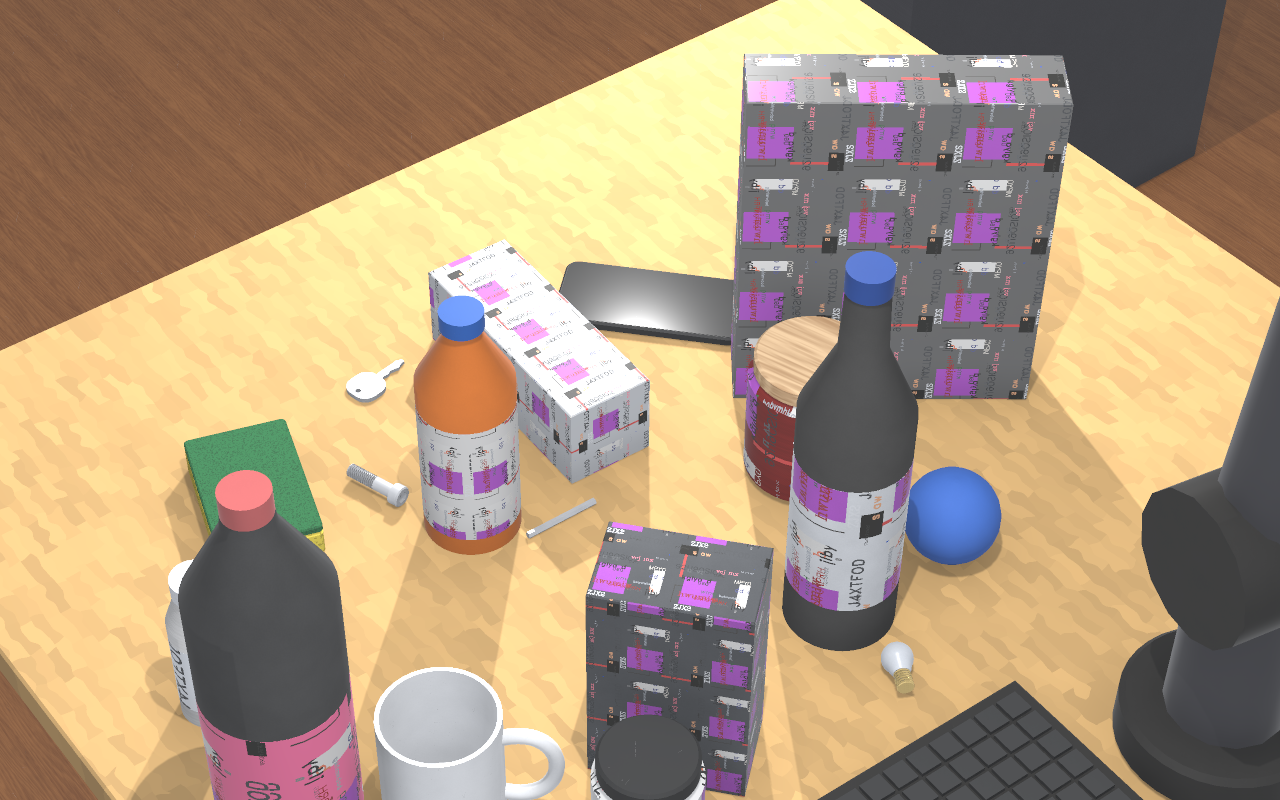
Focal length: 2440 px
Find the distance between the box at (680, 642) and pixel (728, 106). Measure in cm. Use a full sentence.
=> The distance of the box at (680, 642) from pixel (728, 106) is about 72 cm.
Depth of pixel (728, 106) from the viewer, in cm? Tell me briefly.
=> The depth of pixel (728, 106) is 205 cm.
How far is the bottle at (467, 434) from me, looking through this camera, in cm? Use a full sentence.
=> From the lens, the bottle at (467, 434) is about 160 cm away.
Tell me the distance from the camera to pixel (794, 159). Measure in cm. Tell me briefly.
=> The camera is separated from pixel (794, 159) by 164 cm.
I need the actual distance from pixel (119, 84) to the bottle at (467, 434), not the on-screen one. Measure in cm. Use a full sentence.
=> The Euclidean distance from pixel (119, 84) to the bottle at (467, 434) measures 201 cm.
Work out which of pixel (38, 712) and pixel (119, 84) is closer to the camera. Use a full sentence.
=> Of the two, pixel (38, 712) and pixel (119, 84), the one nearest the camera is pixel (38, 712).
How much more remote from the camera is pixel (720, 160) than pixel (801, 274), in cm? Use a full sentence.
=> Compared with pixel (801, 274), pixel (720, 160) is farther from the lens by 29 cm.
Let me know the depth of the box at (680, 642). Measure in cm. Tell me briefly.
=> The depth of the box at (680, 642) is 144 cm.
